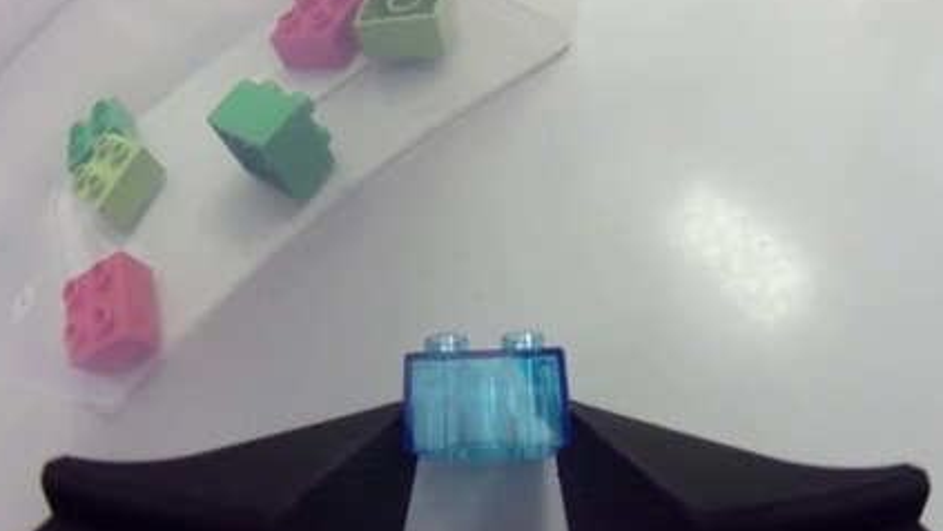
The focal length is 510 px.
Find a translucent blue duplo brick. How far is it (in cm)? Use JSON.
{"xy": [484, 402], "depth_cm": 9.6}
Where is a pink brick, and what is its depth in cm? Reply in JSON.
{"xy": [112, 313], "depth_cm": 12.7}
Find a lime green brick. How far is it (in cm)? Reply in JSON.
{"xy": [117, 184], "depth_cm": 15.4}
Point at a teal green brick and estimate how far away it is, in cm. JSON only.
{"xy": [261, 117], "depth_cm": 13.4}
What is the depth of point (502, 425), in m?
0.10
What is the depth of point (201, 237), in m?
0.16
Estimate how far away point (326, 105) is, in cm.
17.9
